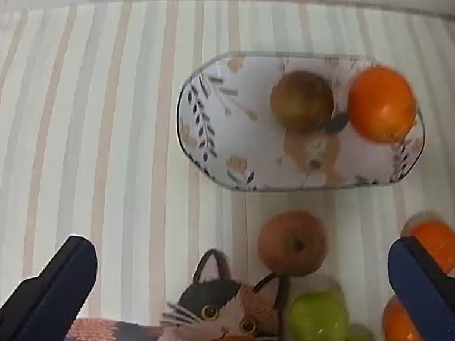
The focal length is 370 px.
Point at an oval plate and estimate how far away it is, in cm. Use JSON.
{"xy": [199, 122], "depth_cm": 38.6}
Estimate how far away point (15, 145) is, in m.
0.372
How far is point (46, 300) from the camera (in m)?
0.076
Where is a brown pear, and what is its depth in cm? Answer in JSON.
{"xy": [302, 101], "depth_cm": 35.1}
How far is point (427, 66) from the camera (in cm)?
46.2
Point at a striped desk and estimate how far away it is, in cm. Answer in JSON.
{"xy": [30, 146], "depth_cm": 37.4}
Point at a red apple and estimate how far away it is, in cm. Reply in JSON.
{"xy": [292, 242], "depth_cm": 29.8}
